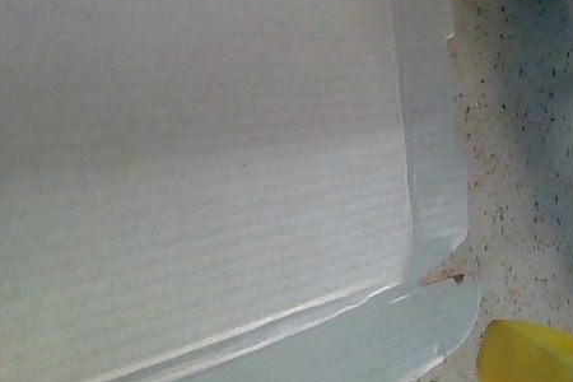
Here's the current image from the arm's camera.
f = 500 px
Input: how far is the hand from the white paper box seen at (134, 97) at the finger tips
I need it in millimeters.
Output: ~59 mm
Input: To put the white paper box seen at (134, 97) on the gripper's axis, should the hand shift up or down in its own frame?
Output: up
